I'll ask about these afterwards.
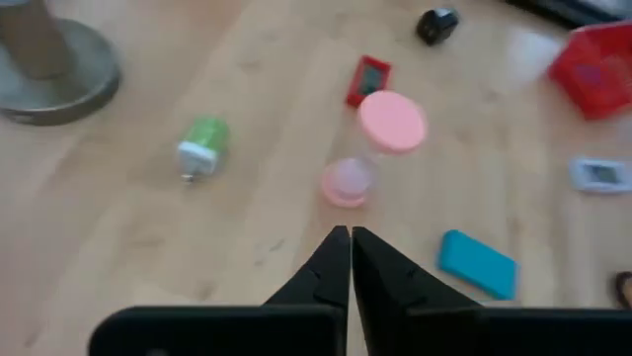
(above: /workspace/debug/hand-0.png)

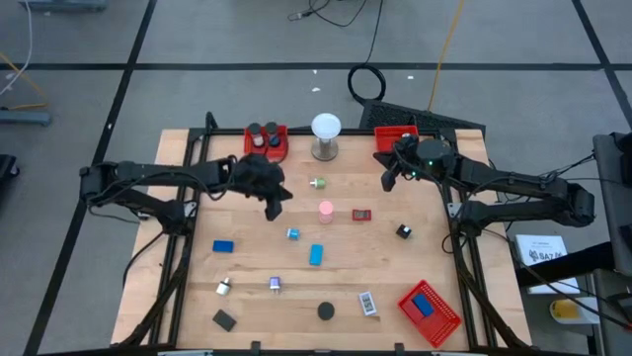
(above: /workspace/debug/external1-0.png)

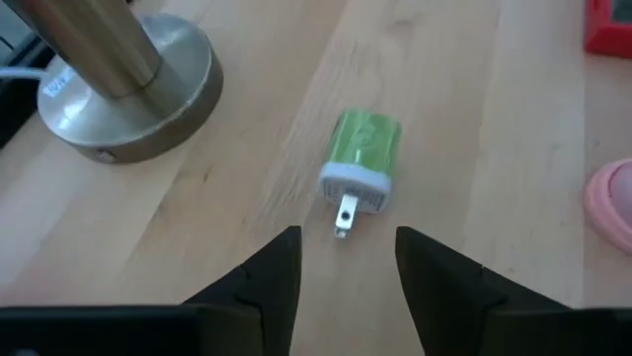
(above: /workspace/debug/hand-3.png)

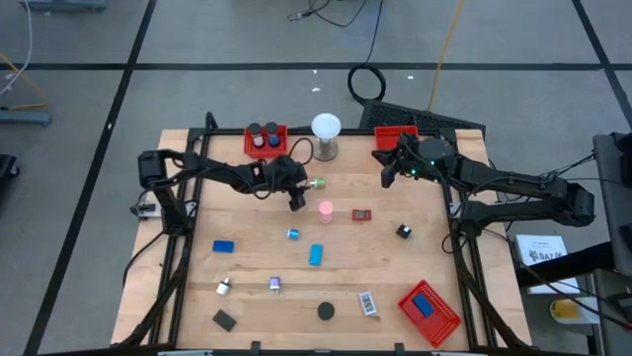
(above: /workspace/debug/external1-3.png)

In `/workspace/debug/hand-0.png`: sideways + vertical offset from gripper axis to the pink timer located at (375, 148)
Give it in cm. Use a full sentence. Lining up the fingers on the pink timer located at (375, 148) means moving them 2.4cm right and 0.8cm up.
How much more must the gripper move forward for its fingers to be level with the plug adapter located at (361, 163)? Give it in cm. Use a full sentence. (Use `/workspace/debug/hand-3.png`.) Projected onto the approach axis, the distance from the fingertips to the plug adapter located at (361, 163) comes to 2.2cm.
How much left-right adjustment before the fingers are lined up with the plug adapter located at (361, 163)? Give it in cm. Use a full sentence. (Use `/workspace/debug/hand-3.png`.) Measured left/right from the fingertips, the plug adapter located at (361, 163) sits 0.6cm right.
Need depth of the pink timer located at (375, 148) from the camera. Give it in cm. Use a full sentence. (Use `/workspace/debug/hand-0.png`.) The camera is separated from the pink timer located at (375, 148) by 19.2cm.
